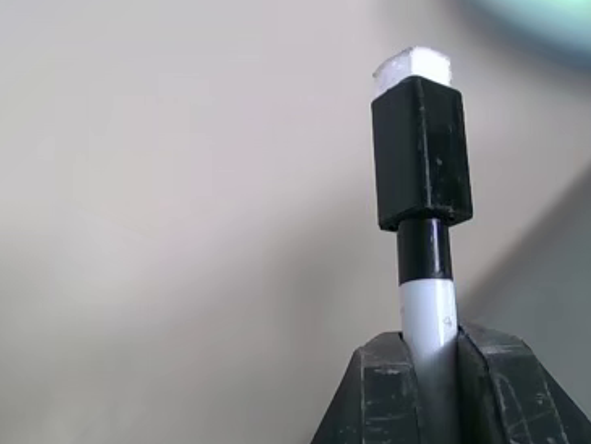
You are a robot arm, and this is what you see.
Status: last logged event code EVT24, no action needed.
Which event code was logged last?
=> EVT24
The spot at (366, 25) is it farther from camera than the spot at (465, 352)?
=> yes
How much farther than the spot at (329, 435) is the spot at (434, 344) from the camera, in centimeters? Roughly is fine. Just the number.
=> 2
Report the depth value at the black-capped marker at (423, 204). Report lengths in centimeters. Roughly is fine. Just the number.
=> 10
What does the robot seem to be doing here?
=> It is holding a marker-like object in its gripper above a pale surface.
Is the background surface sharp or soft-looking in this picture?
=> Soft and a bit blurry
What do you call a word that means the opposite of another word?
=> An antonym
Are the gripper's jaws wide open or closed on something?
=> Closed on something
